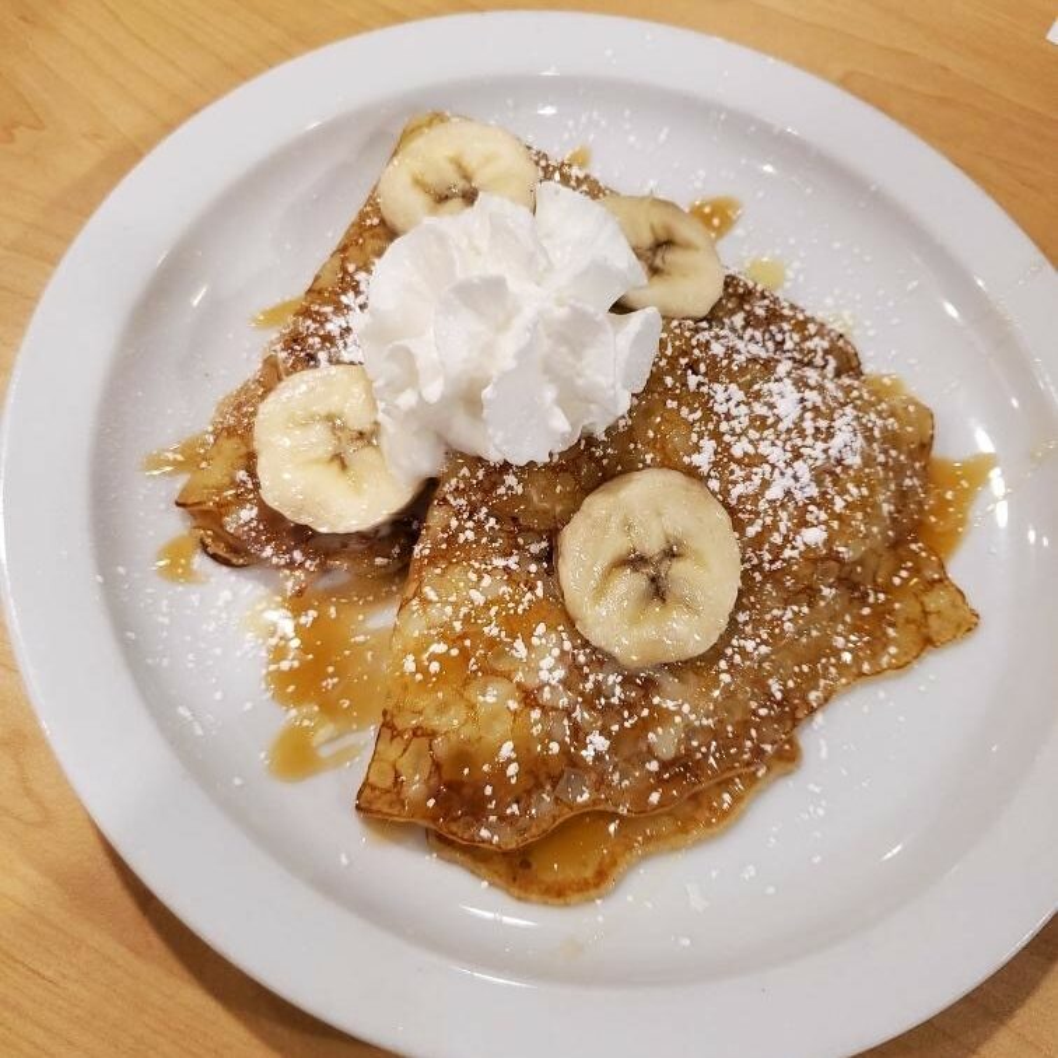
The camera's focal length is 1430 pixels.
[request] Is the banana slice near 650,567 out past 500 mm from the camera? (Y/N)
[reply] N
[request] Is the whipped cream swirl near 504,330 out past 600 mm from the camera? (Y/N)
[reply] N
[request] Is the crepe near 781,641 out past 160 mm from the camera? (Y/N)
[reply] Y
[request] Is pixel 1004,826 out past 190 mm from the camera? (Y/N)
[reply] Y
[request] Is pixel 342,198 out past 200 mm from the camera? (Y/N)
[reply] Y
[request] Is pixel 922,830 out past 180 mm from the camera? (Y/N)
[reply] Y
